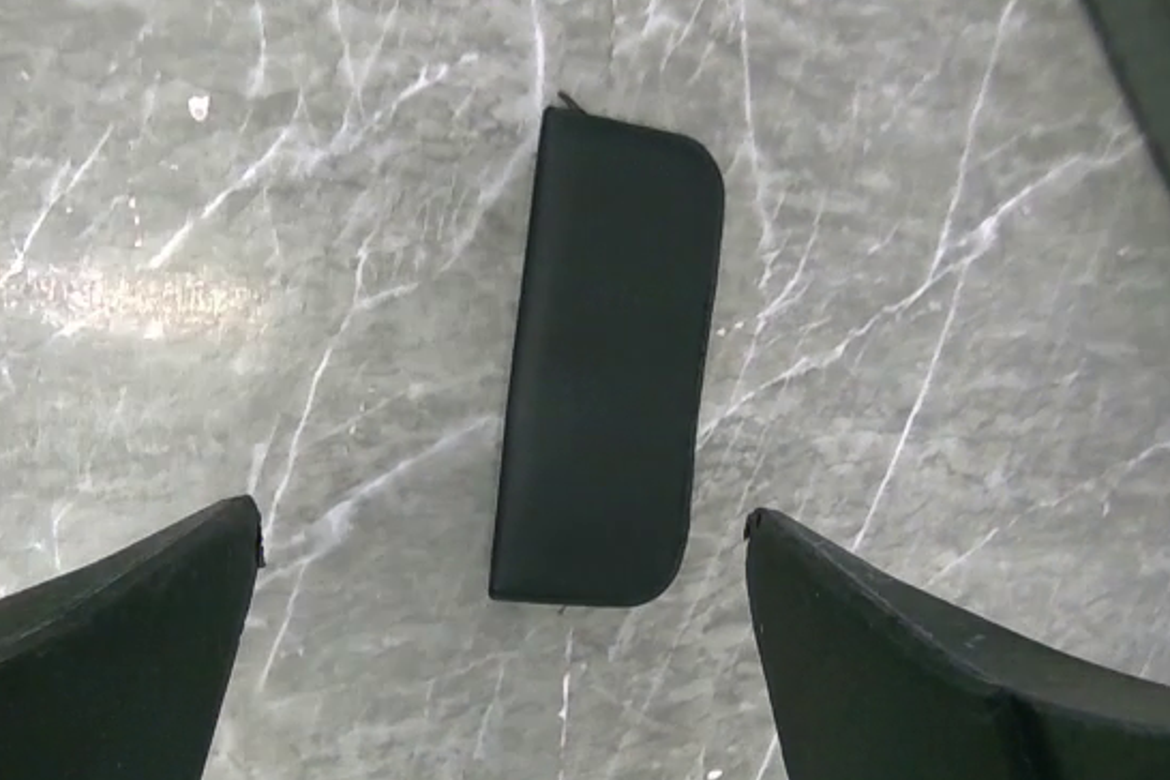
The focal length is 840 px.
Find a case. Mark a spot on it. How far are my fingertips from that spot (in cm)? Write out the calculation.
Where the fingertips would meet: pixel (501, 523), depth: about 14.9 cm
Case: pixel (607, 386), depth: about 38.9 cm
Forward = object depth - fingertip depth = 38.9 - 14.9 = 24.0 cm
Right of the fingertips: about 3.9 cm
Down from the fingertips: about -3.5 cm
Straight-line distance = sqrt(forward^2 + right^2 + down^2) = sqrt(24.0^2 + 3.9^2 + (-3.5)^2) = 24.6 cm
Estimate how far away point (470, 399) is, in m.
0.385
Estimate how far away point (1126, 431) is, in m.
0.503
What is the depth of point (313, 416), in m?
0.366
